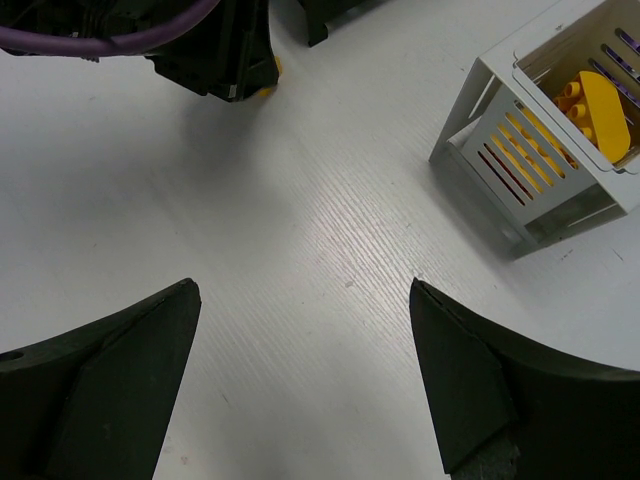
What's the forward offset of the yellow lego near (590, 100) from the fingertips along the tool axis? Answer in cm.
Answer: 13.8
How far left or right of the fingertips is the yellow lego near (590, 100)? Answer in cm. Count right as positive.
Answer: +17.1
